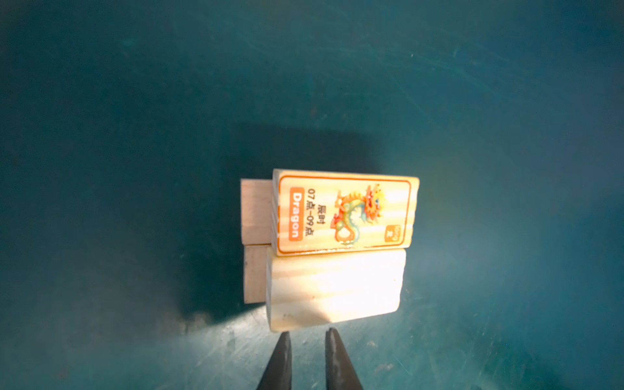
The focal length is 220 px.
### Estimate depth: pixel 374,325. In cm, please. Number only.
13.8

### How far is the tower at 324,243 from where the picture was taken in cm? Number only.
8.3

### The dragon plank at 344,213 and the plain plank at 334,287: distance in cm? Number only.
2.8

### What distance is there between the tower at 324,243 and pixel 375,274 in cm? Number only.
2.8

### what depth is the dragon plank at 344,213 at
In cm, please. Number only.
8.3

